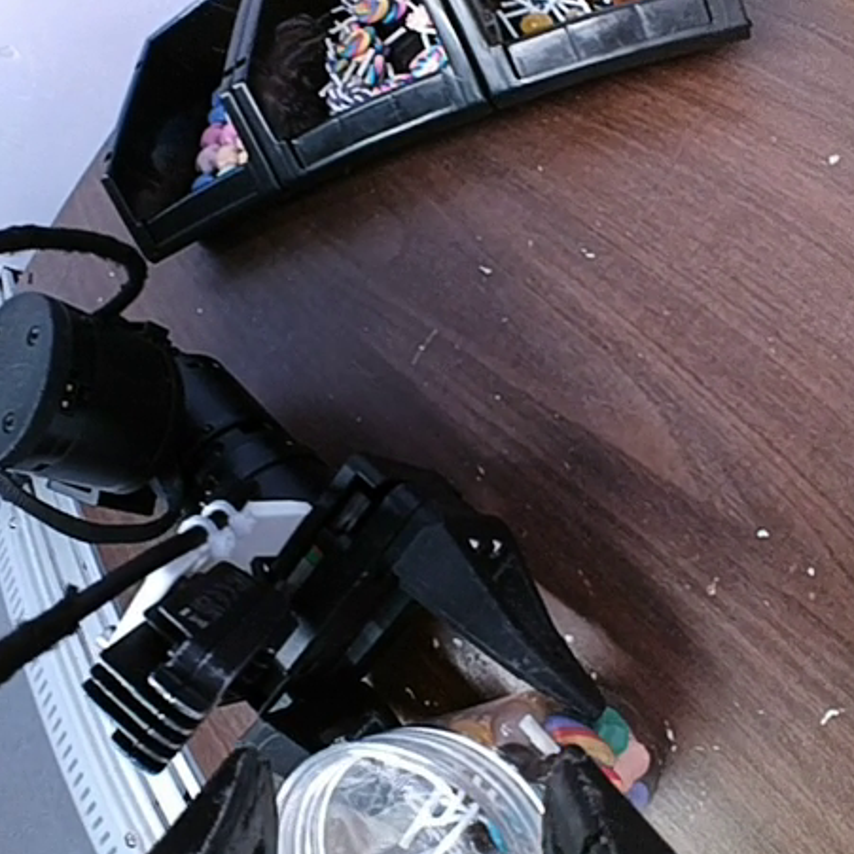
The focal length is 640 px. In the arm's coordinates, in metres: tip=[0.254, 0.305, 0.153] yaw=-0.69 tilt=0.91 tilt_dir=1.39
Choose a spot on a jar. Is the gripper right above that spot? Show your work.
Jar: pixel (409, 809)
Going straight down, the gripper lands at: (475, 756)
Offset right in the image ≈ -0.017 m
Offset up in the image ≈ -0.013 m
Image right, in the arm's axes = (cos(yaw), sin(yaw)) = (cos(-0.69), sin(-0.69)) = (0.771, -0.637)
Image up, in the arm's axes = (-sin(yaw), cos(yaw)) = (0.637, 0.771)
Move = offset right * image right + offset up * image up = -0.017 * (0.771, -0.637) + (-0.013) * (0.637, 0.771) = (-0.021, 0.001) m
Goal = tip + move = (0.254, 0.305) + (-0.021, 0.001) = (0.233, 0.306) m
Length of the move = sqrt((-0.021)^2 + 0.001^2) = 0.021 m
Lined up (within 0.02 m)? 0.021 >= 0.02, so no
